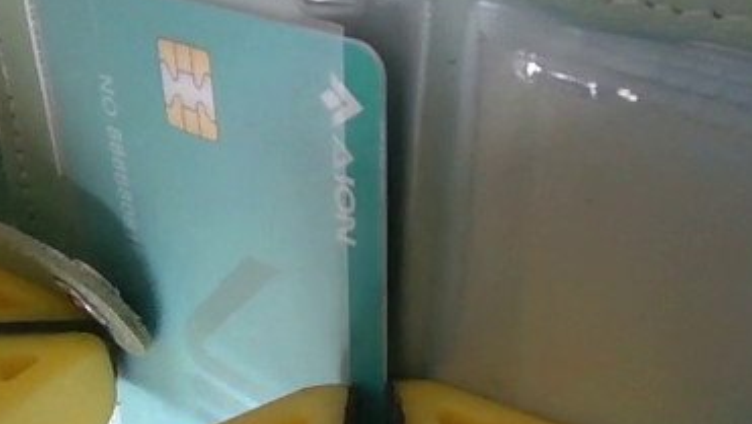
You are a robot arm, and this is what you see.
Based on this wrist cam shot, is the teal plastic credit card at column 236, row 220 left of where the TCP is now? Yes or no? yes
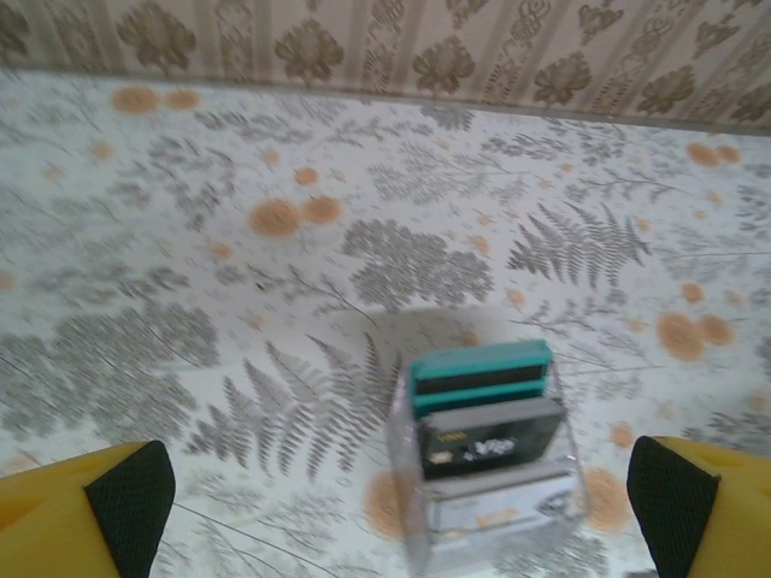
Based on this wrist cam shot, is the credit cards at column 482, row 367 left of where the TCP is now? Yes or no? no
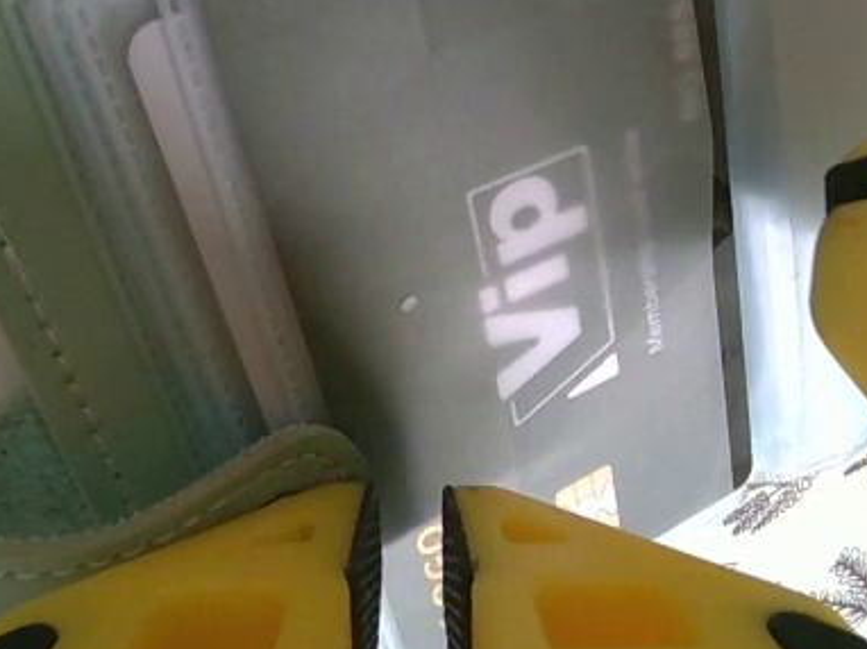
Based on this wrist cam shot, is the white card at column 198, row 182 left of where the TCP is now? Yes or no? yes
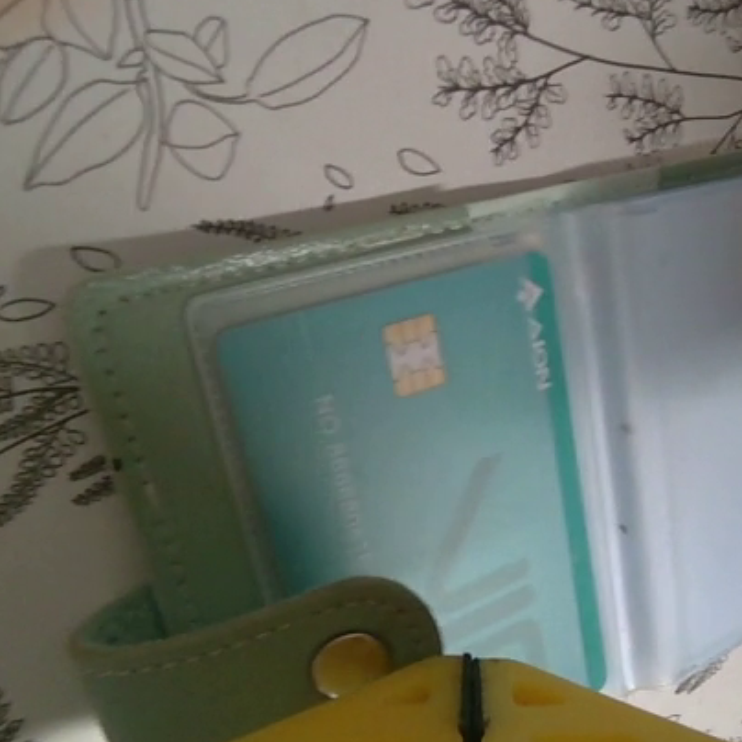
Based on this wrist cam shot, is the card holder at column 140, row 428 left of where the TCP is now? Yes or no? yes
